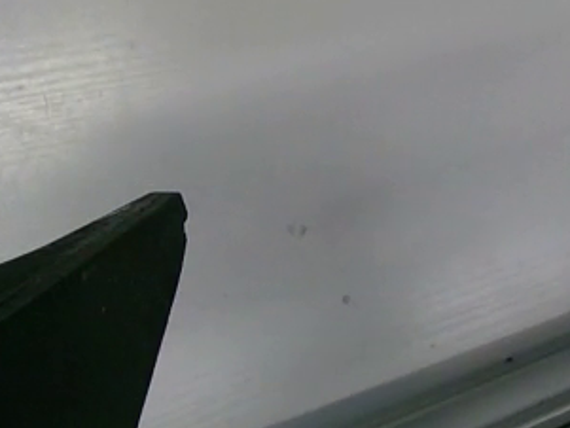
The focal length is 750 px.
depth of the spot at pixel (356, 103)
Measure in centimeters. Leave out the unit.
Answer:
34.1
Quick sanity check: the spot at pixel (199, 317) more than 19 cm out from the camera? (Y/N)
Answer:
Y
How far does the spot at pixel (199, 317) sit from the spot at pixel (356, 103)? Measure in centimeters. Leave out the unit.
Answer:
11.7
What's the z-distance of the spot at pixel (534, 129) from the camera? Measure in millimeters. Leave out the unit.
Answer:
361
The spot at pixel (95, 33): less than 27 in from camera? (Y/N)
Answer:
Y
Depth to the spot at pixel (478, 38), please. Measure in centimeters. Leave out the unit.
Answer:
34.9
